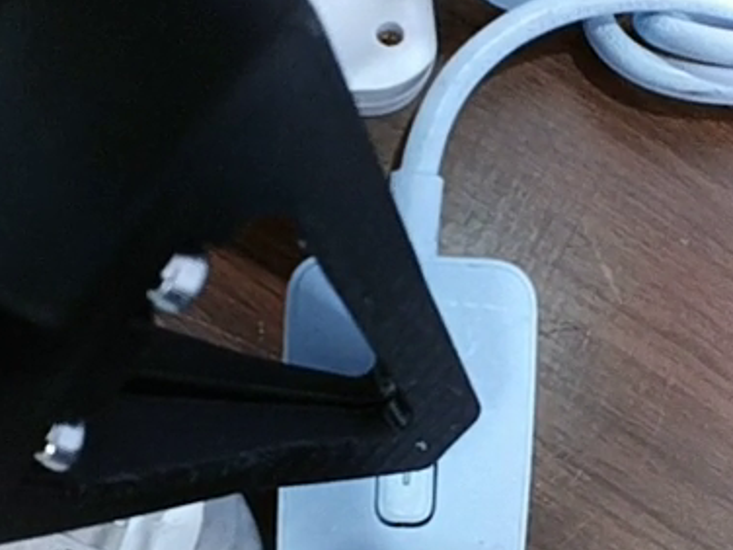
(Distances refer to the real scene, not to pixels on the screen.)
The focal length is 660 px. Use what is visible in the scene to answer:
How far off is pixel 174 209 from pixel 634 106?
129 mm

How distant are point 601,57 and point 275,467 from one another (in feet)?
0.397

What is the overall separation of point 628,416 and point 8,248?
5.53 inches

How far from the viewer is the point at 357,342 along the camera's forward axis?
0.112m

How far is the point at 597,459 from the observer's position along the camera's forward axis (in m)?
0.137

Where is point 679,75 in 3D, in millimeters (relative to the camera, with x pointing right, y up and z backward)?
(67, 43, -127)

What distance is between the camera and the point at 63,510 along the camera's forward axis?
6.4 centimetres

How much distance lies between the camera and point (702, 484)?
5.39 inches

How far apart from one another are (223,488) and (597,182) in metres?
0.107

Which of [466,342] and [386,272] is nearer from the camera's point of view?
[386,272]

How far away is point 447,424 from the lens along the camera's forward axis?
9.8 centimetres

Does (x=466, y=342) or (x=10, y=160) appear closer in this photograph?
(x=10, y=160)

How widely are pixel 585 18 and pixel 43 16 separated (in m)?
0.132

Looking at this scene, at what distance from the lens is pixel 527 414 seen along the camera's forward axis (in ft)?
0.365

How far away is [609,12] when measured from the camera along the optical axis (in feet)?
0.406

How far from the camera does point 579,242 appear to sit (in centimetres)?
14.2

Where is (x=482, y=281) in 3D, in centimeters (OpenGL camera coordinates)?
(2.0, -0.1, -11.3)

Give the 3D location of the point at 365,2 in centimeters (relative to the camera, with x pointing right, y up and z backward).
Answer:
(0.0, 5.6, -13.0)

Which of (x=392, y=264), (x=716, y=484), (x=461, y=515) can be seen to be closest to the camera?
(x=392, y=264)

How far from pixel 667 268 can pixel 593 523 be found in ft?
0.198

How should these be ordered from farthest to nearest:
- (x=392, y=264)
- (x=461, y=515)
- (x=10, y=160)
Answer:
(x=461, y=515) → (x=392, y=264) → (x=10, y=160)

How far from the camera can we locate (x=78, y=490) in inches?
2.51

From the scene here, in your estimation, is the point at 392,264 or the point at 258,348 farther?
the point at 258,348
